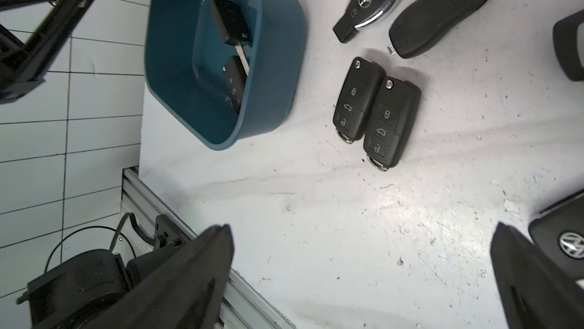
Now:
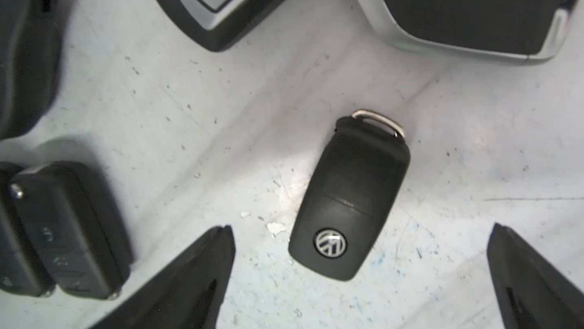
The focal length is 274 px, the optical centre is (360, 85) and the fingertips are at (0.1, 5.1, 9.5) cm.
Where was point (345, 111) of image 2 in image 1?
out of view
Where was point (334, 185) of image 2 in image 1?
out of view
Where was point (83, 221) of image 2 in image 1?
[407, 120]
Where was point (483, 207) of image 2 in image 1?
out of view
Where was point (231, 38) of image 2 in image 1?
out of view
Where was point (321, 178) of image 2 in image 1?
out of view
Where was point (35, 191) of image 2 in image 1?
[398, 90]
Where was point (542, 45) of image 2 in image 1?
out of view
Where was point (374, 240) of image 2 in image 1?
out of view
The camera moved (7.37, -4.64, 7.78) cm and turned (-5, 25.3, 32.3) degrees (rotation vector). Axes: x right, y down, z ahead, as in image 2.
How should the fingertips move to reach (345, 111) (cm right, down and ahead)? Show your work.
In image 1: out of view, so can't triangulate
Estimated depth ≈ 11.4 cm
Right of the camera = (x - centre x) · depth / focal length = (345 - 360) · 11.4 / 274 = -0.6 cm
Down from the camera = (y - centre y) · depth / focal length = (111 - 85) · 11.4 / 274 = 1.1 cm
Offset = (right, down, depth) - fingertips = (-0.6, 1.1, 11.4) - (0.1, 5.1, 9.5) = (-0.7, -4.0, 1.9) cm
Between the fingers? no
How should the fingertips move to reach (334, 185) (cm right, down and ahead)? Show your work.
In image 1: out of view, so can't triangulate
Estimated depth ≈ 10.4 cm
Right of the camera ≈ -1.0 cm
Down from the camera ≈ 3.5 cm
Offset = (right, down, depth) - fingertips = (-1.0, 3.5, 10.4) - (0.1, 5.1, 9.5) = (-1.1, -1.6, 0.9) cm
Between the fingers? maybe
